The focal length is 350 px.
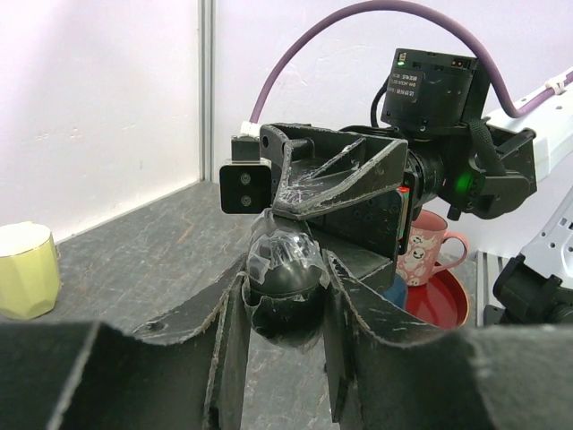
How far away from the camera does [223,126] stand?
36.92 inches

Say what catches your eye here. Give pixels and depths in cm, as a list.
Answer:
- charging case [285,273]: 10.3 cm

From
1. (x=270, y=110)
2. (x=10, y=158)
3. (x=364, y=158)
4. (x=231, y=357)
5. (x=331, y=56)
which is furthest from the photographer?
(x=270, y=110)

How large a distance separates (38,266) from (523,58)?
825 mm

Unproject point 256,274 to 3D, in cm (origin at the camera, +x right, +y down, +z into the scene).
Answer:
(-1.1, 1.7, 10.5)

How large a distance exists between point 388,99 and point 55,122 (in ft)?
1.966

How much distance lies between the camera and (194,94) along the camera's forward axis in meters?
0.890

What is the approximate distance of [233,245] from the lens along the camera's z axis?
0.686 meters

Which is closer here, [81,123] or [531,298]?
[531,298]

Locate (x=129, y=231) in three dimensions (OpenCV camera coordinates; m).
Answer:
(-0.323, 0.031, 0.695)

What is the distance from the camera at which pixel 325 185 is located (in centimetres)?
15.4

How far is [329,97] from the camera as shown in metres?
0.784

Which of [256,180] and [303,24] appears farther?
[303,24]

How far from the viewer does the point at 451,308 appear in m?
0.573

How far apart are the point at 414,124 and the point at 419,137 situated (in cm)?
1.4

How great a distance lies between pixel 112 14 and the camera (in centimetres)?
64.1

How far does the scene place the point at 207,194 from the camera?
2.917 ft

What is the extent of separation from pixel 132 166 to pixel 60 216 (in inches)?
7.34
